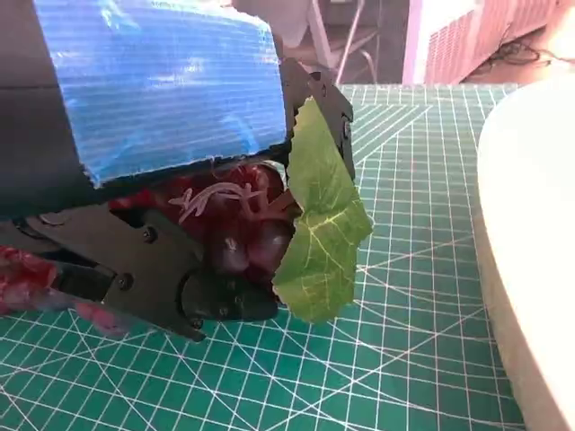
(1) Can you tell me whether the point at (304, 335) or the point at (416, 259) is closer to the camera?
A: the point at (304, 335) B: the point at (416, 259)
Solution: A
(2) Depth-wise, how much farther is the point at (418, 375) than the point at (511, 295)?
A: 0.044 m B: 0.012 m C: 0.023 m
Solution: A
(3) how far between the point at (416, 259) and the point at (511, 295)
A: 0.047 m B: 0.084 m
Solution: B
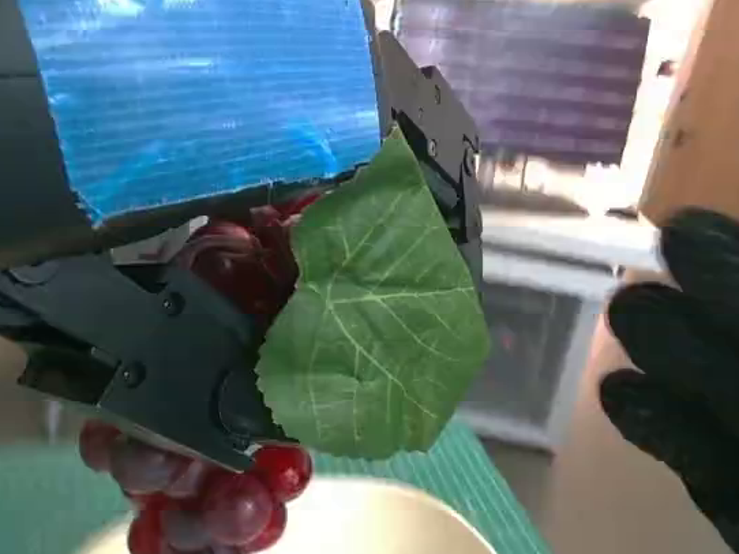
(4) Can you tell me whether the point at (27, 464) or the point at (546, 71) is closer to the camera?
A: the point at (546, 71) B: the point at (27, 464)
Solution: B
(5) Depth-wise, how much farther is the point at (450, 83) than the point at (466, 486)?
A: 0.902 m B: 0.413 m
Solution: A
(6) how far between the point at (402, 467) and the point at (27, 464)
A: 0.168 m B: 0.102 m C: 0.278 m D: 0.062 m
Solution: C
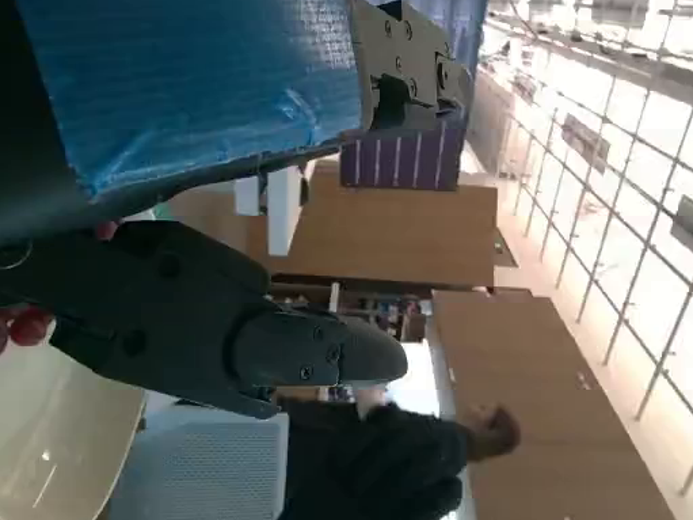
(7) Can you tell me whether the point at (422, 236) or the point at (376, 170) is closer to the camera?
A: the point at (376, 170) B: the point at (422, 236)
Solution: A
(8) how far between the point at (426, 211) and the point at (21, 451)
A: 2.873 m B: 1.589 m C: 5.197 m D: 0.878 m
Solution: A
